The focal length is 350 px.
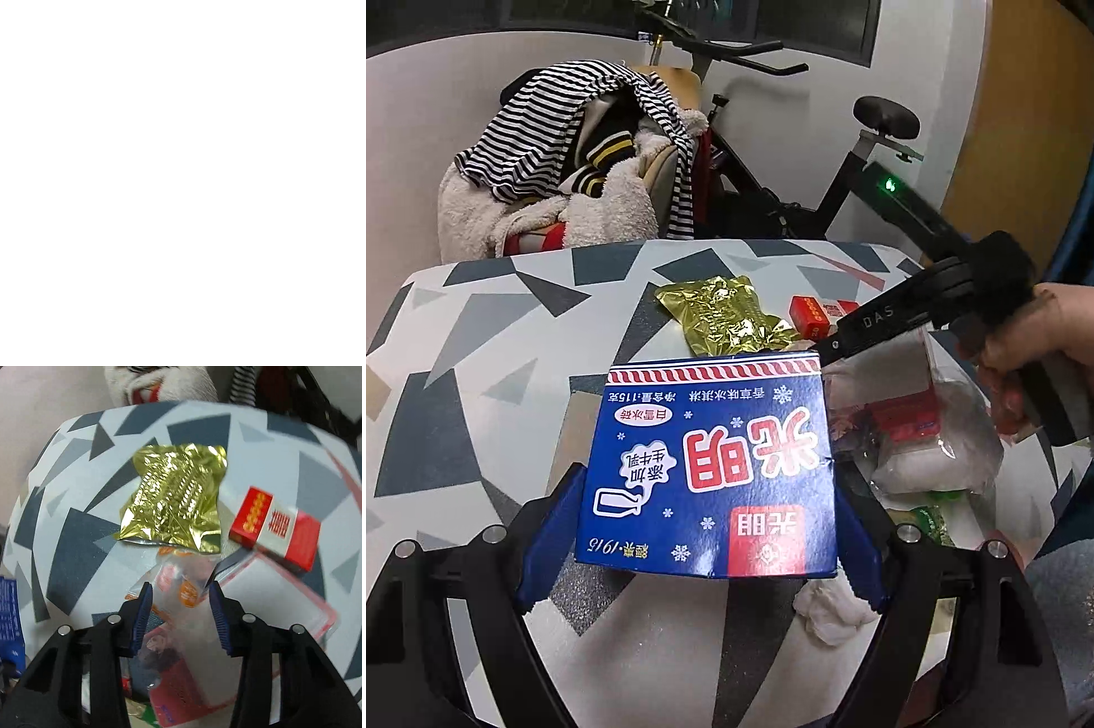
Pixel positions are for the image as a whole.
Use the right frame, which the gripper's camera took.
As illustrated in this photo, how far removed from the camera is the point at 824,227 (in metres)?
1.022

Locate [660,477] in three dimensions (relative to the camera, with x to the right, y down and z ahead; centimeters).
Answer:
(-2.2, 3.6, 10.3)

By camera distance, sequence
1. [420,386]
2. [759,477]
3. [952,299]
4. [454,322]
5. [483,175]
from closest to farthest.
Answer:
[759,477]
[952,299]
[420,386]
[454,322]
[483,175]

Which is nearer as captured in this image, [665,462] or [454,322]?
[665,462]

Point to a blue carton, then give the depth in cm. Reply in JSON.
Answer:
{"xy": [710, 465], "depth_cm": 10.5}

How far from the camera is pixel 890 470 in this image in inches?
8.87

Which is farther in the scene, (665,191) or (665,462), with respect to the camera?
(665,191)

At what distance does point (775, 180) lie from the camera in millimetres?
1211

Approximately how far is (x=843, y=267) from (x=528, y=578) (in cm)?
56.2

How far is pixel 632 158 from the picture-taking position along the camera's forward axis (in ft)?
1.803

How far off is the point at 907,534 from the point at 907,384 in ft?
0.677

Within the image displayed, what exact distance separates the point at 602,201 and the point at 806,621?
2.202 ft

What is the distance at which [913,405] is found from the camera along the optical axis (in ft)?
0.777

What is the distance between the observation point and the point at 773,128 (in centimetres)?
108.3

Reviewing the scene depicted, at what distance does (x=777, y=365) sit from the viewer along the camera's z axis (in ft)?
0.404

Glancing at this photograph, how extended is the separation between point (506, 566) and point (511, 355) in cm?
27.9

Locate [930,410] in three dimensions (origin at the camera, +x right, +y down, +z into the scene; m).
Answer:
(0.150, 0.033, 0.224)

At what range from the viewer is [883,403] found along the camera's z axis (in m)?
0.256
